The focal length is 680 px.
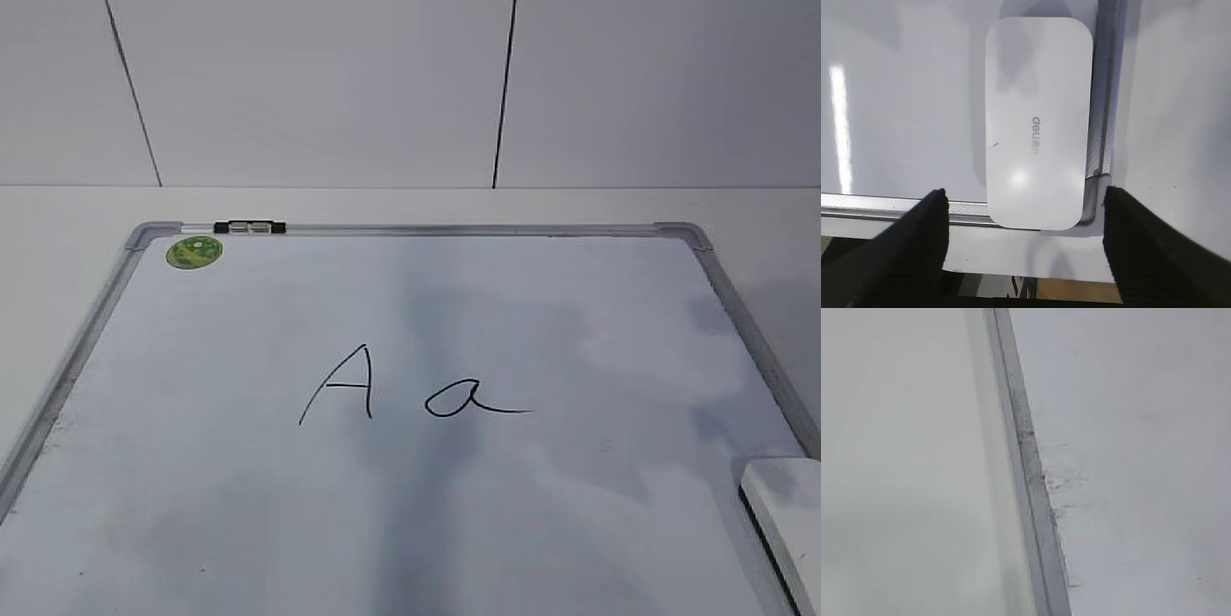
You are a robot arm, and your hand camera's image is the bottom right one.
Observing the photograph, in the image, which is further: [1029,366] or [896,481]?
[1029,366]

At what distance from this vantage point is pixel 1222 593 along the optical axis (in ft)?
1.106

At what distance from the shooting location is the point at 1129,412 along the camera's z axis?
16.99 inches

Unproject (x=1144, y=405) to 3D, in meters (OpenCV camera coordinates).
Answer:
(0.076, -0.037, 0.434)

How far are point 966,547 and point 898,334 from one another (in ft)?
0.656

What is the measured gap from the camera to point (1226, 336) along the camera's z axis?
47.4 centimetres

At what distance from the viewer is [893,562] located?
0.373 metres

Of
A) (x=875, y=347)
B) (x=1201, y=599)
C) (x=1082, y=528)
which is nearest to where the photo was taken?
(x=1201, y=599)

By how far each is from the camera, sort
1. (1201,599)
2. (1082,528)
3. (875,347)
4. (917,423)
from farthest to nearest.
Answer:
(875,347) > (917,423) > (1082,528) > (1201,599)

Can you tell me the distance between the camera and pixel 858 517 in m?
0.397

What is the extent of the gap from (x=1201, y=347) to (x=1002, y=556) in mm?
212

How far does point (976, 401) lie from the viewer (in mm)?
455

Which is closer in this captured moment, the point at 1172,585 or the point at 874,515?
the point at 1172,585

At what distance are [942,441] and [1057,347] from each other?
0.365 ft

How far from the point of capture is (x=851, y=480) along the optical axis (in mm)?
417

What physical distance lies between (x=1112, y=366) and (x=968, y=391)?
3.90 inches

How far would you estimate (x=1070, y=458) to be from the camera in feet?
1.342

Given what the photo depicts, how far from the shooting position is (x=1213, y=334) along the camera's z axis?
47.6 centimetres

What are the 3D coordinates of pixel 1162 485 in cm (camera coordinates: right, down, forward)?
(7.9, 1.4, 38.8)

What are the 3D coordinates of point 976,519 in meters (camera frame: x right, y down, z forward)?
(-0.028, 0.033, 0.388)

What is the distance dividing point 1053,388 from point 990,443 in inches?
2.39

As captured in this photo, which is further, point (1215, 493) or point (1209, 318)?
point (1209, 318)

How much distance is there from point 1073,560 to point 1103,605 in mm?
32
